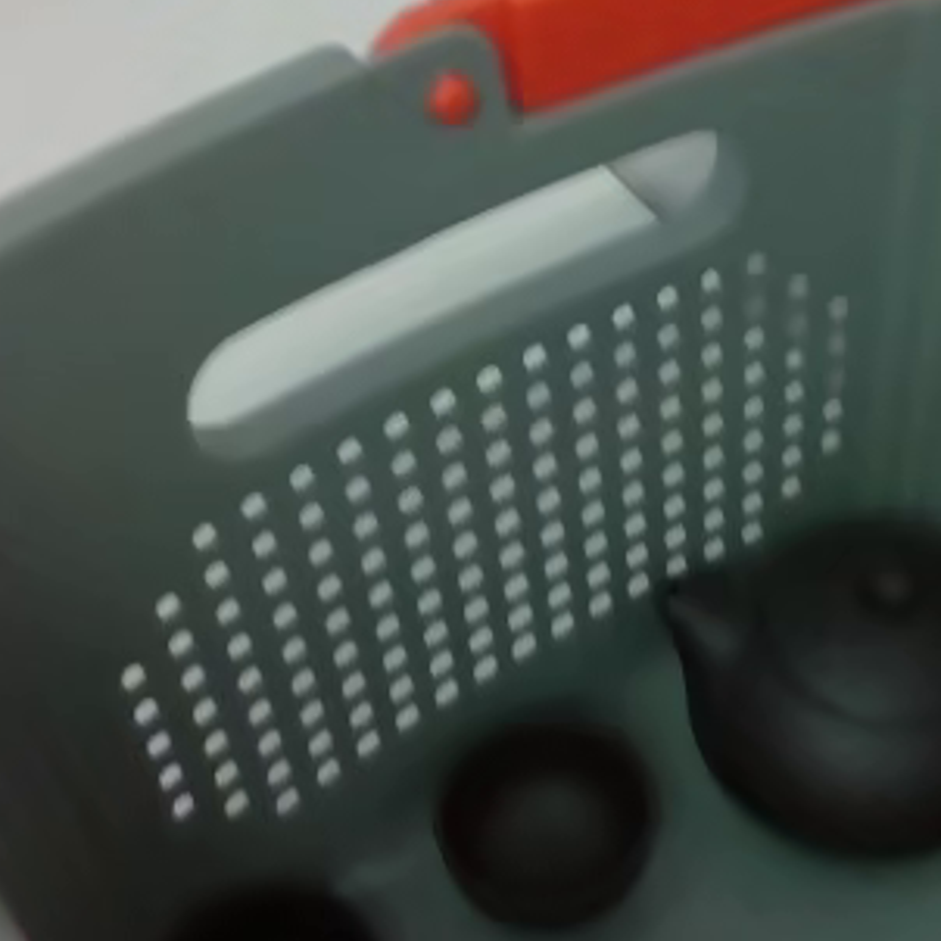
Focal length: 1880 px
Input: Drawing a vertical line through the black teapot, how many of the dark teacup and the black teapot lie strictly to its left in the picture: none or one?
Output: One.
Input: Which side of the black teapot is the midpoint between the black teapot and the dark teacup, right or left?
Output: Left.
